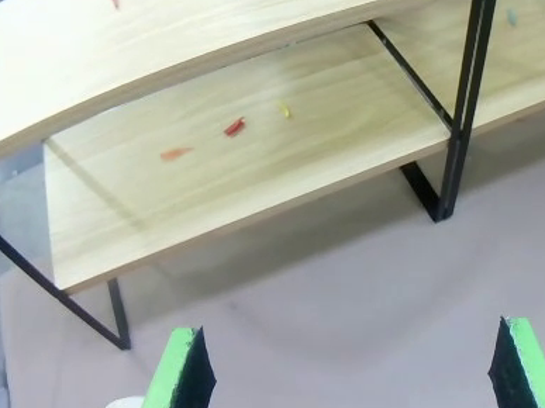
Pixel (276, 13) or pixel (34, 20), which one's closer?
pixel (276, 13)

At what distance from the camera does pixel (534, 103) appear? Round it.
47 centimeters

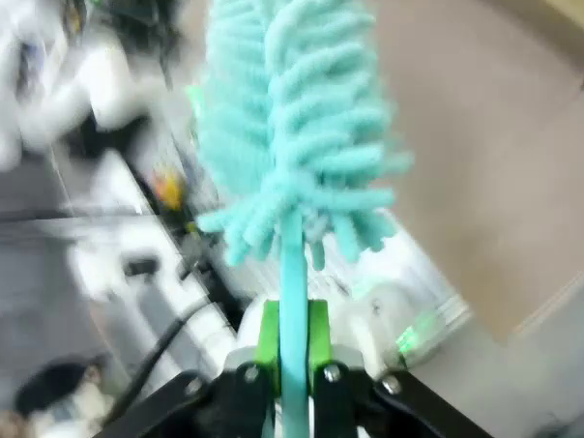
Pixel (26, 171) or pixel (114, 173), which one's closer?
pixel (114, 173)

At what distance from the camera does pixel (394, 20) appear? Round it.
58 centimeters

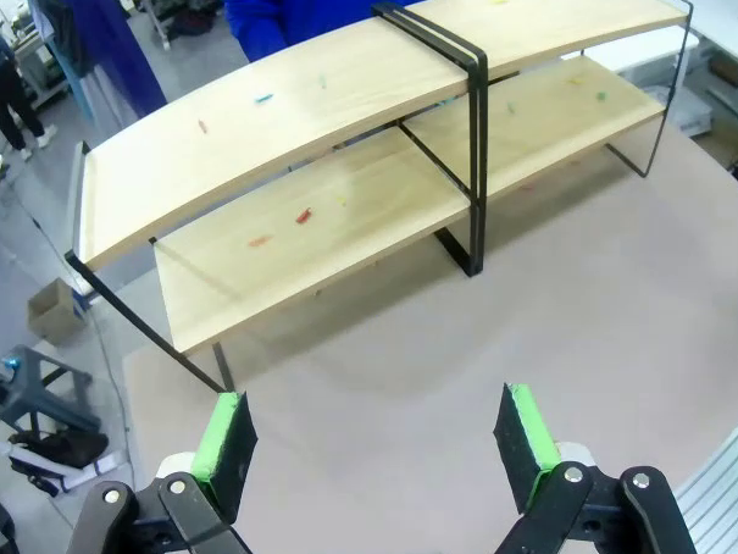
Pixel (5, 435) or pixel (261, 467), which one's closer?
pixel (261, 467)

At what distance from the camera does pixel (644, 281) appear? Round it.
60 centimeters

